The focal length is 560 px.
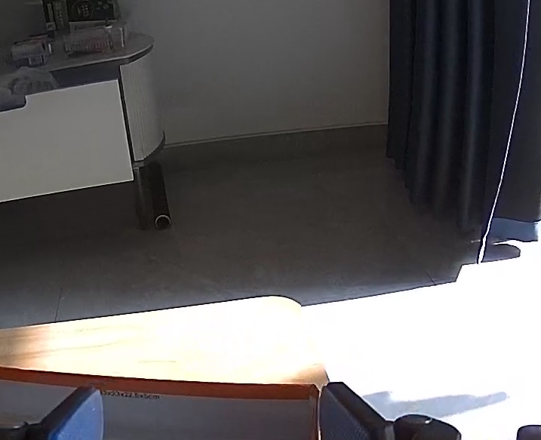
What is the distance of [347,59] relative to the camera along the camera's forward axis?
1.64m

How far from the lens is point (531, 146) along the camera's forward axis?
113.3cm

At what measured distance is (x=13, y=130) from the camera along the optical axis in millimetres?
1098

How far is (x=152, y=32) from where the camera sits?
1506mm

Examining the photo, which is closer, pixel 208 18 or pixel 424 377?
pixel 424 377

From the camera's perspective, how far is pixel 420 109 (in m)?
1.36

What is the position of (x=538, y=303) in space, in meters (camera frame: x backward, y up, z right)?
(-1.085, -0.164, 0.569)

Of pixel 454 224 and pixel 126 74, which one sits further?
pixel 454 224

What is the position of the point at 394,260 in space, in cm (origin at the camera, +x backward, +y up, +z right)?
(-124.1, -8.8, 28.0)

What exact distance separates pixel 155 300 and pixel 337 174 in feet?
2.35

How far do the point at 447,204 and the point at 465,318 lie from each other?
0.38 m

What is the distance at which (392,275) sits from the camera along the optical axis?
1195 millimetres

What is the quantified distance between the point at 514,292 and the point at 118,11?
119.9cm

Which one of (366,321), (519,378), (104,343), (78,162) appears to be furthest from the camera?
(78,162)

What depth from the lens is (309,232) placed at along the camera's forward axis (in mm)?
1363

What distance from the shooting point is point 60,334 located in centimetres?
44.4

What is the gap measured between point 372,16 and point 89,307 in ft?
3.71

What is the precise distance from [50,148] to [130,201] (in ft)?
1.39

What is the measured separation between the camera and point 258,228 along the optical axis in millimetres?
1392

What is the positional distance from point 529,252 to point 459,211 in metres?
0.20

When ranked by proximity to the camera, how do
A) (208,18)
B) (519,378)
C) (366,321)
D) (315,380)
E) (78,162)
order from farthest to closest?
(208,18), (78,162), (366,321), (519,378), (315,380)

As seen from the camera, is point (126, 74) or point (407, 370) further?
point (126, 74)

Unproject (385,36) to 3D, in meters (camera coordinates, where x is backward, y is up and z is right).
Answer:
(-1.605, 0.549, 0.353)
